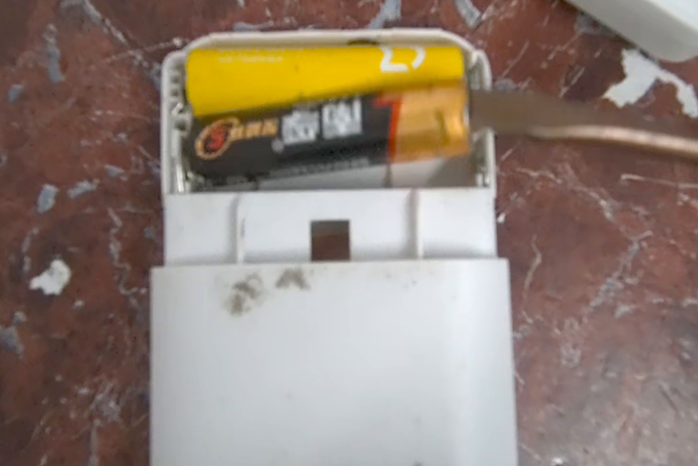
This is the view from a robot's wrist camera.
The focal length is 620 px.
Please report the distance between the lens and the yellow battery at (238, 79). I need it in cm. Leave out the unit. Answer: 9.6
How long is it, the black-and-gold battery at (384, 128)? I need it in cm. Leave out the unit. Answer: 4.5
